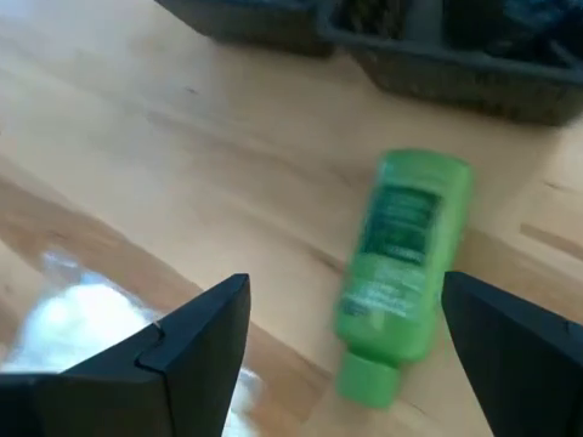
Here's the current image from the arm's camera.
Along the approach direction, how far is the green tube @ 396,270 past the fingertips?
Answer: 3.4 centimetres or so.
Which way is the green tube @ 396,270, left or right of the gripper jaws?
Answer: From what I can see, right.
